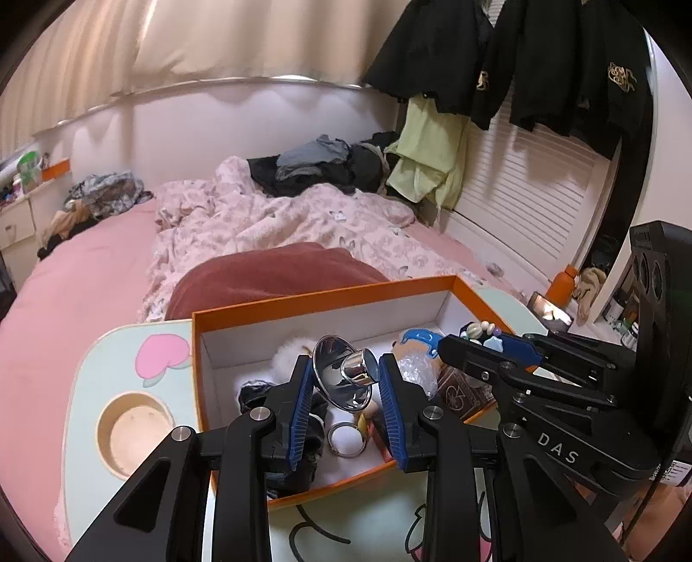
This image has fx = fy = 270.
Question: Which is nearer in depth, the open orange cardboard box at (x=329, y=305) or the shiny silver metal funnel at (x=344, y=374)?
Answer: The shiny silver metal funnel.

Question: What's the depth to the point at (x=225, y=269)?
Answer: 30.0 centimeters.

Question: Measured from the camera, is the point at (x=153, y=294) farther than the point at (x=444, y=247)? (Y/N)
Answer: N.

